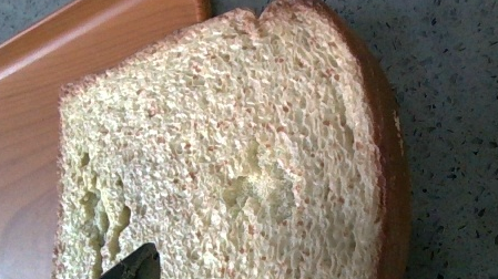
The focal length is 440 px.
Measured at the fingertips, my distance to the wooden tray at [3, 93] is 0.232 metres.
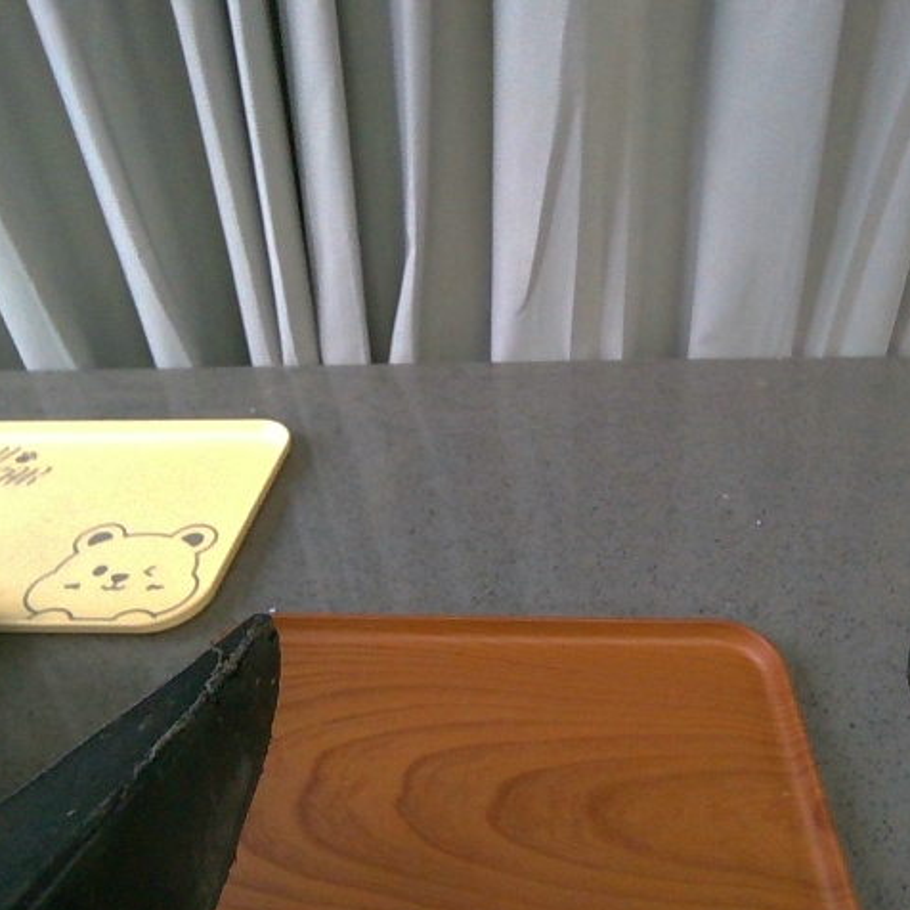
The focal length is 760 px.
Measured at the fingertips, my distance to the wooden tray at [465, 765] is 0.287 metres.
